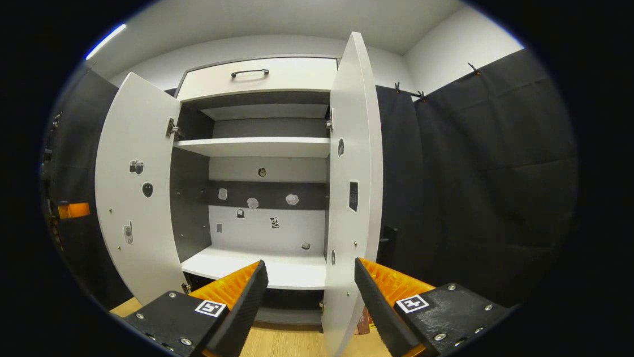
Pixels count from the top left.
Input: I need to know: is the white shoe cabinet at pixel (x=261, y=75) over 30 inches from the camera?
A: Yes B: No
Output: B
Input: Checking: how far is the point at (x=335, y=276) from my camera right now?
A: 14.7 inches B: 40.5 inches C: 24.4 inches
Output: A
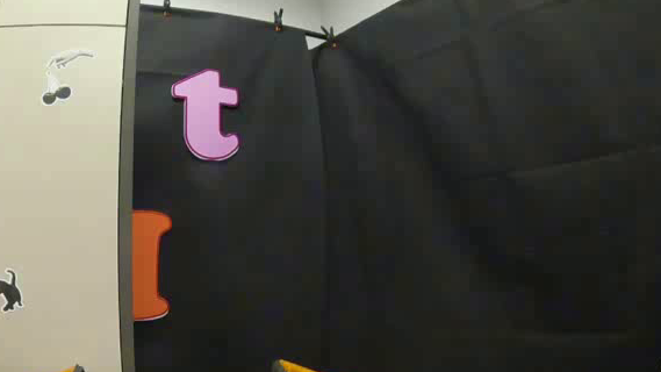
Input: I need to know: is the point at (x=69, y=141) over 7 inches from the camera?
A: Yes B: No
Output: A
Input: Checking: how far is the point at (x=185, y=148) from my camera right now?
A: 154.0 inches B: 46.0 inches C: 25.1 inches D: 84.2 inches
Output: B
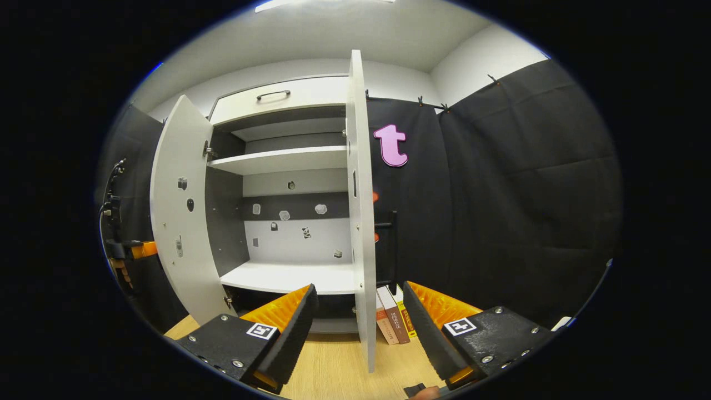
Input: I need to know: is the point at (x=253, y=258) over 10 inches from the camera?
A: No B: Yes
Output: B
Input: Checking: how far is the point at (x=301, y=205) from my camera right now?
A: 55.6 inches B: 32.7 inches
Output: B
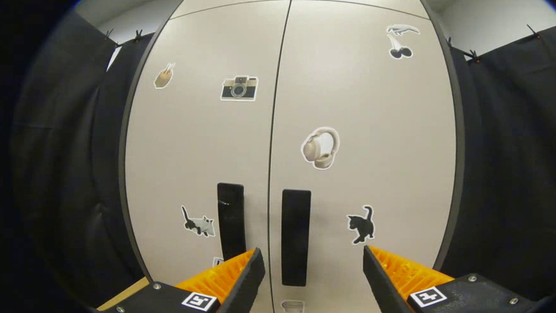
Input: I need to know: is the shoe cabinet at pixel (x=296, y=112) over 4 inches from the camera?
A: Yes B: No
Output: A
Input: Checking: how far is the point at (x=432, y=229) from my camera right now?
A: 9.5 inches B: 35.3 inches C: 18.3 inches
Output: A
